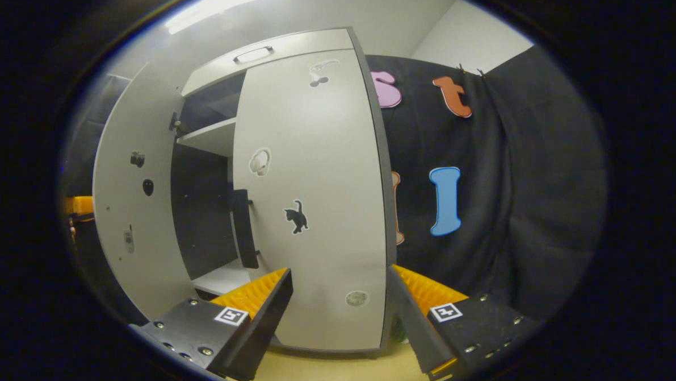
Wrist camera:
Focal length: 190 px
Query: Is the spot at (215, 219) less than 980 mm away from where the picture was taken?
Result: Yes.
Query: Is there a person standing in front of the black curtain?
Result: No, nobody is standing there.
Query: Which is the far one, the spot at (457, 97) or the spot at (221, 119)? Answer in a sentence.
Result: That's the spot at (457, 97).
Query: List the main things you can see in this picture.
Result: Cabinet, stickers, gripper jaws, letter shapes, black cloth, ceiling light
Query: Distance between the spot at (457, 97) and the spot at (261, 294) please
No need to be exact. Tell me briefly.
Result: Roughly 939 mm in a straight line.
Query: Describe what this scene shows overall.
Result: A wide-angle view shows a pale cabinet with a door open on the left and animal stickers on its fronts. Two gripper jaws with orange inner parts reach in from the bottom, and colourful letter shapes hang against a black cloth on the right.
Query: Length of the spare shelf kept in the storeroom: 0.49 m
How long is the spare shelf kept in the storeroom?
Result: 0.49 m
Query: how far apart the spot at (221, 119) and the sticker-decorated grey cabinet located at (313, 184)
No need to be exact. Tell me briefly.
Result: About 490 mm.
